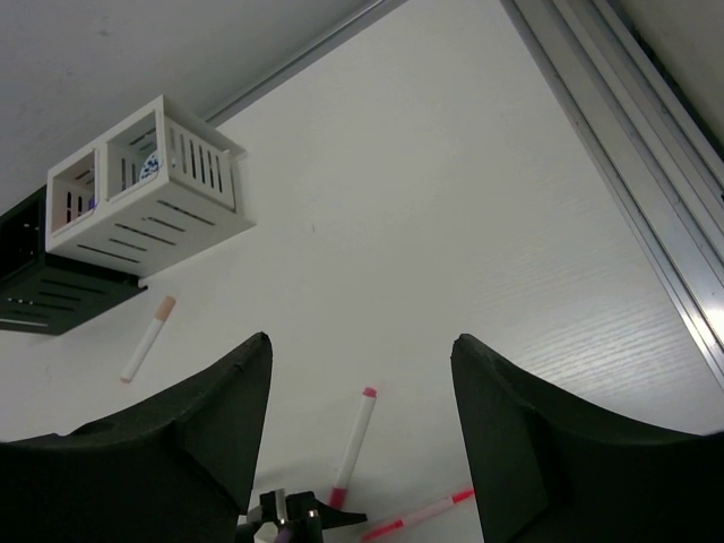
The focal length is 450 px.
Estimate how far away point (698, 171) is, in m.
0.351
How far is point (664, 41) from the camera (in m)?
0.376
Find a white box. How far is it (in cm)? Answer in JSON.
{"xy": [117, 217], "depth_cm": 44.9}
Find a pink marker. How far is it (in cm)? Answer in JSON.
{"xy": [345, 470], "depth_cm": 40.2}
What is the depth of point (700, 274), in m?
0.329
